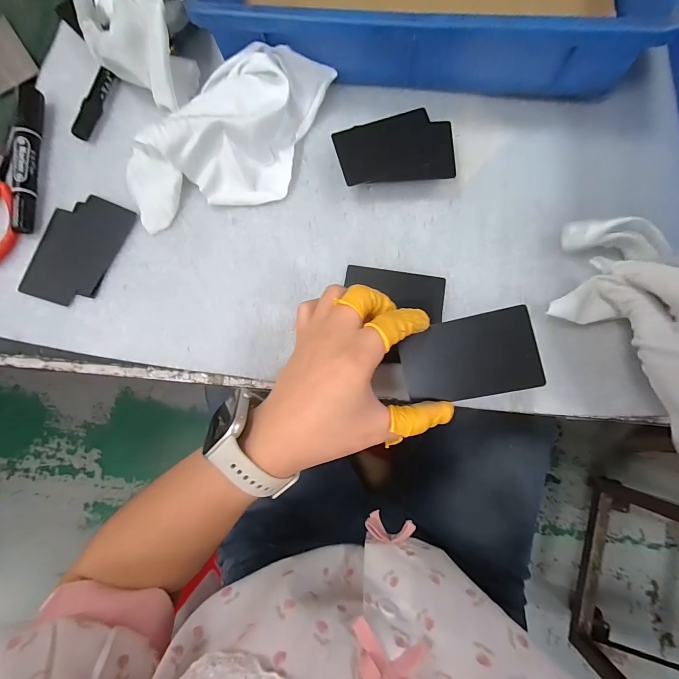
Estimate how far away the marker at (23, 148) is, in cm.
31.0
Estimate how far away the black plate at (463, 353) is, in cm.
22.6
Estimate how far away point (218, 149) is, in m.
0.272
